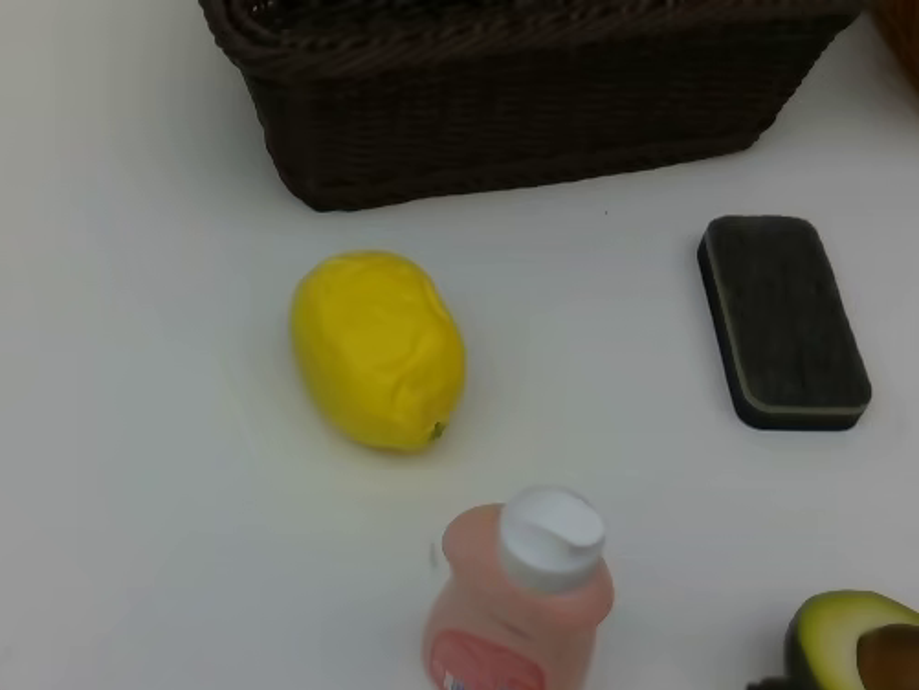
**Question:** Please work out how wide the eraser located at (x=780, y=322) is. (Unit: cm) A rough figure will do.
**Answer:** 5 cm.

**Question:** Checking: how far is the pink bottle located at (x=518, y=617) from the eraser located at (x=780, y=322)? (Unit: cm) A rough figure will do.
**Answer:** 21 cm.

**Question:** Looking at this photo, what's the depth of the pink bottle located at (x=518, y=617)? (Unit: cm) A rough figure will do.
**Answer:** 33 cm.

